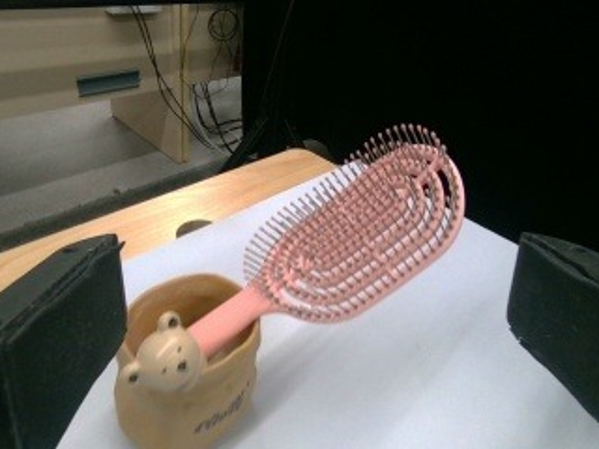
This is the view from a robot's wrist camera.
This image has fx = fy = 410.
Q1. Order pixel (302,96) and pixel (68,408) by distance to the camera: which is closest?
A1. pixel (68,408)

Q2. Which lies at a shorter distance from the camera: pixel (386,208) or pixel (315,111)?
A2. pixel (386,208)

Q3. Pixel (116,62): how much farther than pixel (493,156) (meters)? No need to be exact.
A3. approx. 0.4 m

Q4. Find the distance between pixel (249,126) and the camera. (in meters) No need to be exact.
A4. approx. 1.5 m

